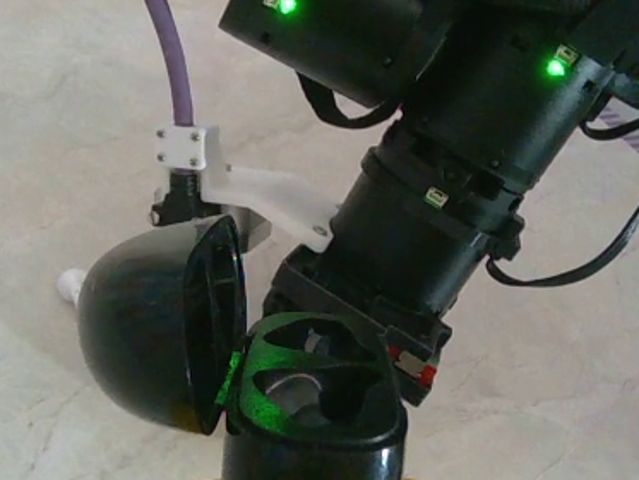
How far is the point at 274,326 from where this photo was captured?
0.094 metres

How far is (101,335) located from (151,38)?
0.460 metres

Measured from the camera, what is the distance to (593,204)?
0.588m

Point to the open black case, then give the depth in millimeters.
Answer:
(310,436), 65 millimeters

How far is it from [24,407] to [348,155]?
0.291m

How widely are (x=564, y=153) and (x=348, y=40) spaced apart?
481mm

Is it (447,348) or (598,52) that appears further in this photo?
(447,348)

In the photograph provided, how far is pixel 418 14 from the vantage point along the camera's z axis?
7.99 inches

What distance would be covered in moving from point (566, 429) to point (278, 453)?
36.6cm

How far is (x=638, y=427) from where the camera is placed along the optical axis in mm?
415

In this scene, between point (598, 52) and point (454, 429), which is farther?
point (454, 429)

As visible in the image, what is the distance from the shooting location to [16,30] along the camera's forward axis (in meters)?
0.437

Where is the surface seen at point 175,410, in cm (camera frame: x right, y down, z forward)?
(-1.5, 1.8, 6.9)

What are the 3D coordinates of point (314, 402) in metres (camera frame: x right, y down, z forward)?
(-0.001, 0.019, 0.077)

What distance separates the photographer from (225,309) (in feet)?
0.285

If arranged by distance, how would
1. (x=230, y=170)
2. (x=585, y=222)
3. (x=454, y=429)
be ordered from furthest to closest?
(x=585, y=222) → (x=454, y=429) → (x=230, y=170)

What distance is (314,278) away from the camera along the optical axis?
231mm

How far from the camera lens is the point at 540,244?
51.3cm
